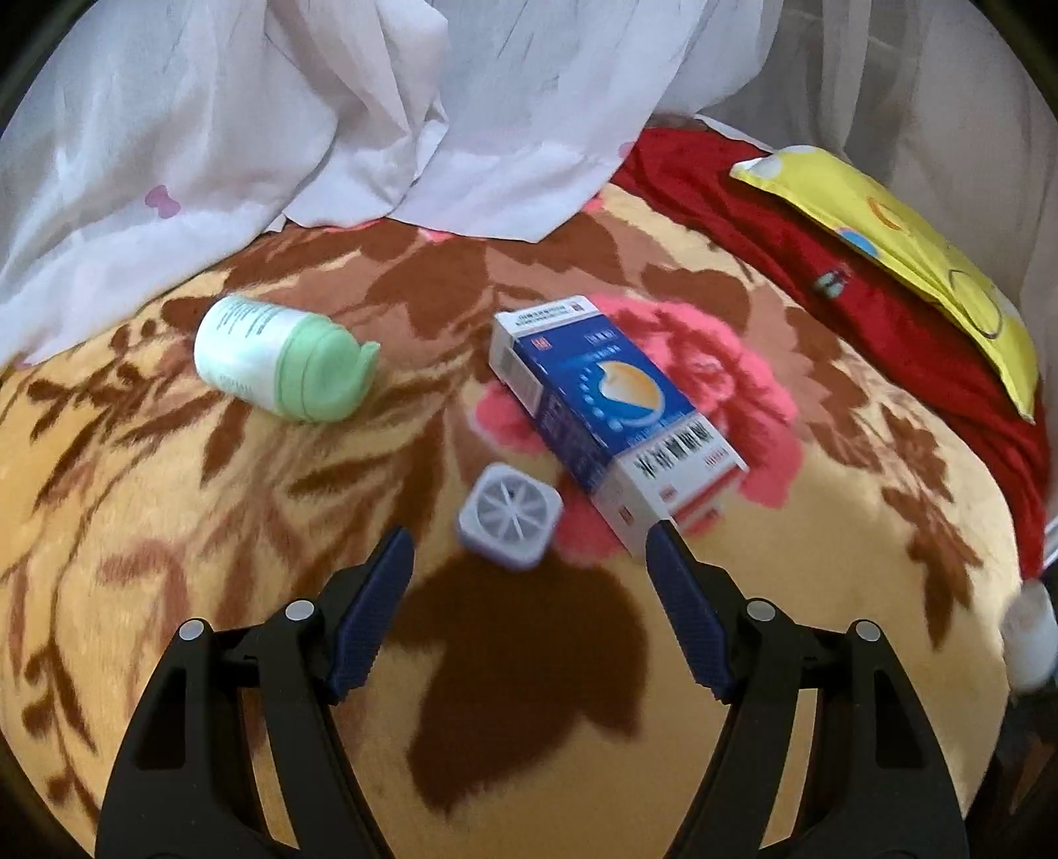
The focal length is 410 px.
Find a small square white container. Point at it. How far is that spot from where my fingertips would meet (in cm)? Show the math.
Where the fingertips would meet: pixel (531, 535), depth ≈ 13.1 cm
Small square white container: pixel (511, 524), depth ≈ 13.3 cm
Forward = object depth − fingertip depth = 13.3 − 13.1 = 0.2 cm
Right of the fingertips ≈ -0.7 cm
Down from the fingertips ≈ -0.3 cm
Straight-line distance = √(forward² + right² + down²) = √(0.2² + (-0.7)² + (-0.3)²) = 0.8 cm
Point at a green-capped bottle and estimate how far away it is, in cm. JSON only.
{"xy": [285, 361], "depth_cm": 13.6}
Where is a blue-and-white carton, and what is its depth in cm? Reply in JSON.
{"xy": [612, 420], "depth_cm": 14.8}
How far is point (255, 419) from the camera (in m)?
0.157
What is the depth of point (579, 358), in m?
0.165
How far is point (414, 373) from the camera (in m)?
0.189
